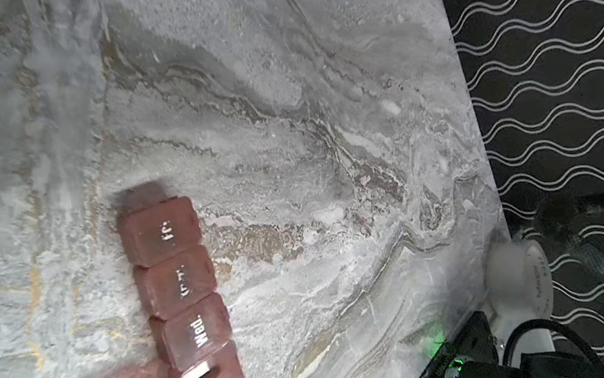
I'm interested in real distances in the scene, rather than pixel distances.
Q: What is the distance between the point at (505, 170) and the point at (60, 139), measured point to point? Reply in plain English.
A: The 3D distance between the point at (505, 170) and the point at (60, 139) comes to 61.4 cm.
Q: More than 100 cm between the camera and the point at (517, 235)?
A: no
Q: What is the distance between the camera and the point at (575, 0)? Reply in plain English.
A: The camera's distance to the point at (575, 0) comes out to 51.1 cm.
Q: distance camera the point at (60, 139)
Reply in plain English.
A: The camera sees the point at (60, 139) at a depth of 21.6 cm.
